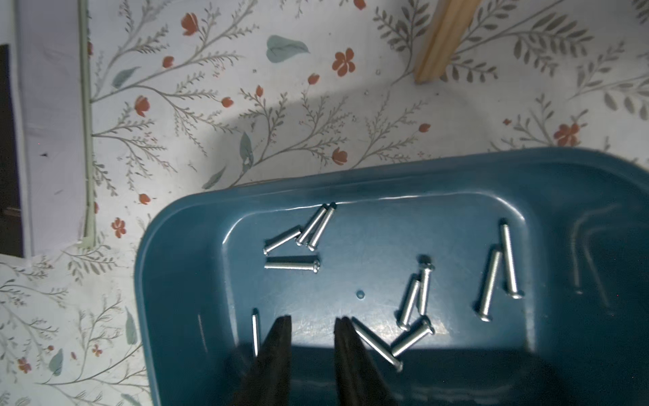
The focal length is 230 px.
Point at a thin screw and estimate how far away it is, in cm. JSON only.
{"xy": [424, 329], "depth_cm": 15.9}
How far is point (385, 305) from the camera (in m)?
0.165
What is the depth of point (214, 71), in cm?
18.6
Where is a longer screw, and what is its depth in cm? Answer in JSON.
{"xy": [512, 289], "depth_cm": 14.6}
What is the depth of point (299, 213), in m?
0.172
